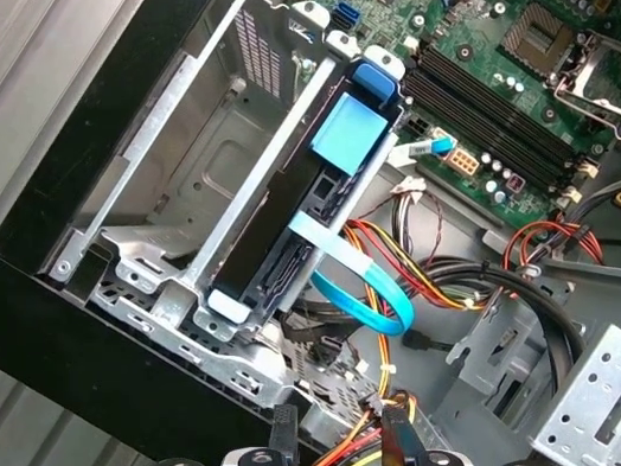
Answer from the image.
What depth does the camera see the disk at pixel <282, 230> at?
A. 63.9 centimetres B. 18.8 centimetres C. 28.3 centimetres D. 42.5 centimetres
B
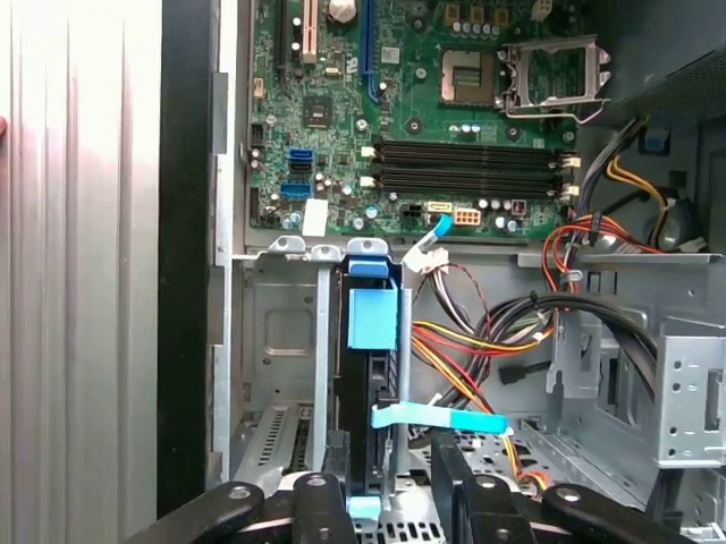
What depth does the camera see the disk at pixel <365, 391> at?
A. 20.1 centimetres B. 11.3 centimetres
A
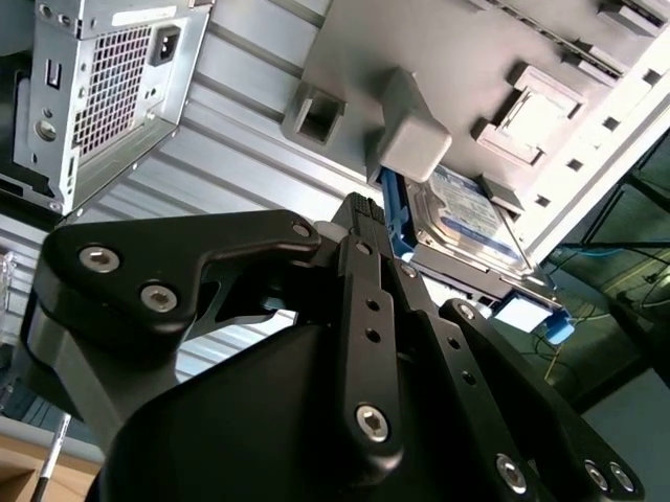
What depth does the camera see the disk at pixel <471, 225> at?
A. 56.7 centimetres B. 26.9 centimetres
B
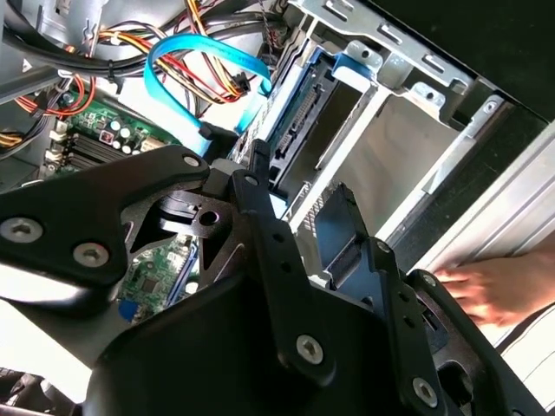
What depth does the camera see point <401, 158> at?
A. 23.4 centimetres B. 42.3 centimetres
A
